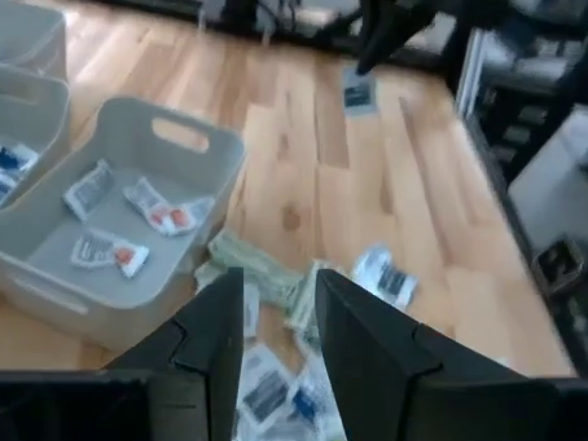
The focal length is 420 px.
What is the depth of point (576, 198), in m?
2.022
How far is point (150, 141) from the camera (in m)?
0.403
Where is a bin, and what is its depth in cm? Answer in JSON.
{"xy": [104, 307], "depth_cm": 24.7}
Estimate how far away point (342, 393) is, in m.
0.086
